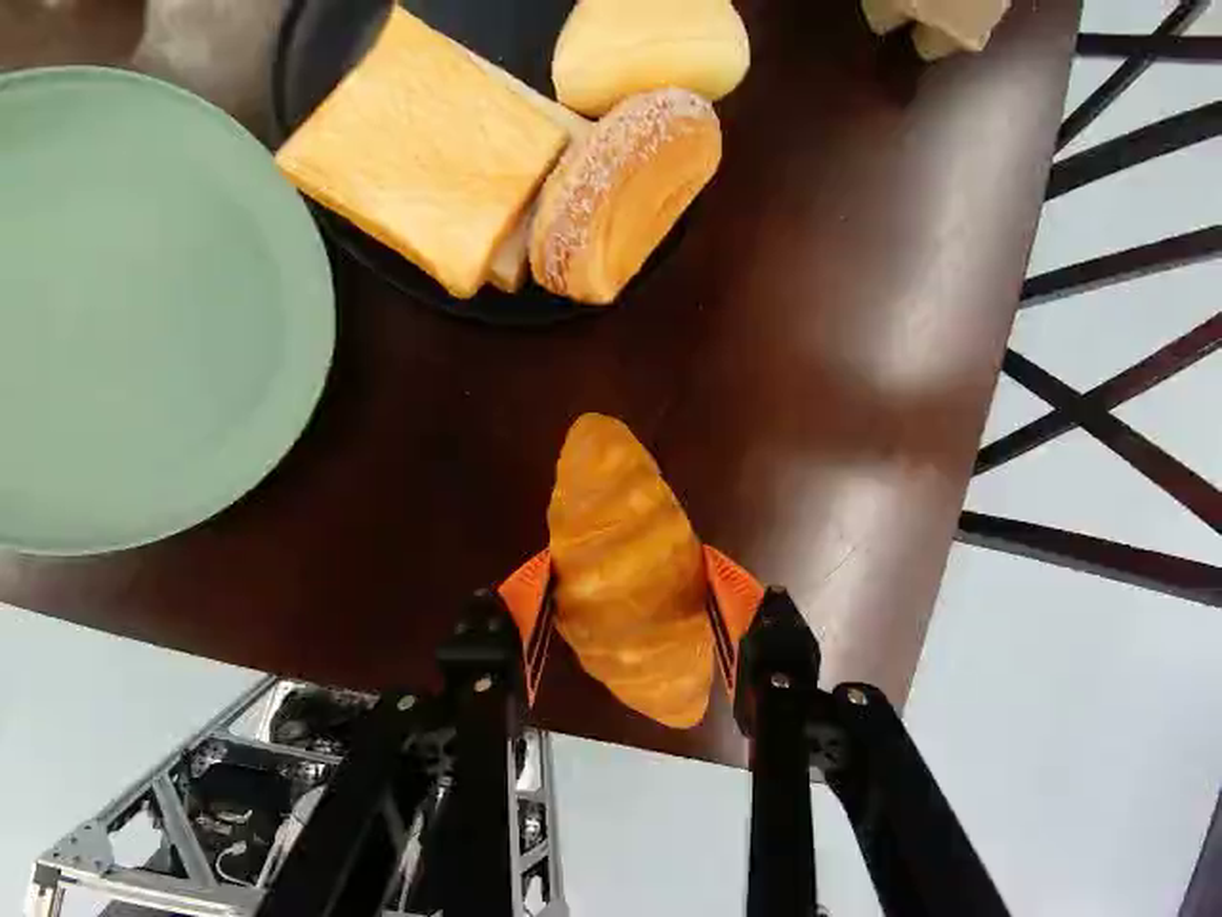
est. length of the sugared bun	5 inches.
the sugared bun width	3 inches.
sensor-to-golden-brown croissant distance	7 inches.
